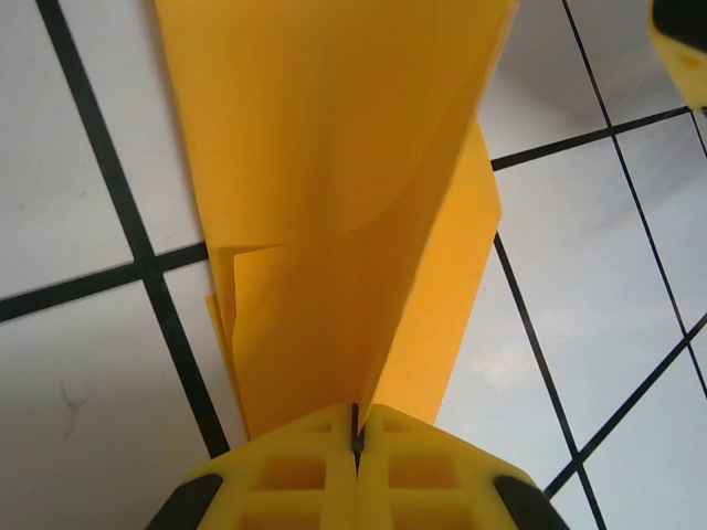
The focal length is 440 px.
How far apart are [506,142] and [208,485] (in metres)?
0.138

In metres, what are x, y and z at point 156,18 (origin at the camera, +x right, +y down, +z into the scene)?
(-0.043, -0.054, 0.094)

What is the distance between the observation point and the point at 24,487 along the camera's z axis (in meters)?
0.069

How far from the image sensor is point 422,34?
13.1 cm

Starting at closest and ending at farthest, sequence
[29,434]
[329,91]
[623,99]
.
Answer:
[29,434] < [329,91] < [623,99]

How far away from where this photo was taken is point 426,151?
0.408 feet

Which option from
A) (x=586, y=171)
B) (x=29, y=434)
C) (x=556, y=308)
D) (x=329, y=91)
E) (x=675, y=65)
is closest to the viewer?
(x=29, y=434)

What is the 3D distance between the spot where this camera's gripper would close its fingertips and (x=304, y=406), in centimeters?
1.2

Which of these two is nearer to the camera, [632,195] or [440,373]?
[440,373]

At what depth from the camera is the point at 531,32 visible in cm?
17.4

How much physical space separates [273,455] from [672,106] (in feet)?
0.902

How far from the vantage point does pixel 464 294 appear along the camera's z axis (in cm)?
12.6

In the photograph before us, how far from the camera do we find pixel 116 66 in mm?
88

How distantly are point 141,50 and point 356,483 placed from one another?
0.307 feet

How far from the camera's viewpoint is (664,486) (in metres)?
0.165

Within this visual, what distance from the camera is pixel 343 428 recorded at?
79 millimetres

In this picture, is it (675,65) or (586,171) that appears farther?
(586,171)

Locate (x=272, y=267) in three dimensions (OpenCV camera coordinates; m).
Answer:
(-0.018, 0.000, 0.098)

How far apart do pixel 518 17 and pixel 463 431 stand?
156 millimetres

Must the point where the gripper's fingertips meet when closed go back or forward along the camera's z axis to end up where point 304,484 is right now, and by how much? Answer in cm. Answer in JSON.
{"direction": "back", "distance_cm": 2.1}

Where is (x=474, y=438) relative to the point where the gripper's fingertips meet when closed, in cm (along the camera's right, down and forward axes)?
(3.3, 1.3, 2.7)

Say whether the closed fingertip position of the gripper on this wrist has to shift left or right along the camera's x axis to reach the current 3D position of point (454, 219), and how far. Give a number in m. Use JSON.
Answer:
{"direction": "right", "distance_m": 0.029}

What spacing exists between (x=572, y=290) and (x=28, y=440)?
0.521 feet

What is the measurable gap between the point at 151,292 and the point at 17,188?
0.029 m

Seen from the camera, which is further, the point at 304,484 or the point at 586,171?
the point at 586,171

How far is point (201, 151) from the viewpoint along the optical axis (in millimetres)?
94

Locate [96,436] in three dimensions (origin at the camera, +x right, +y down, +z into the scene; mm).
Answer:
(-44, 29, 75)
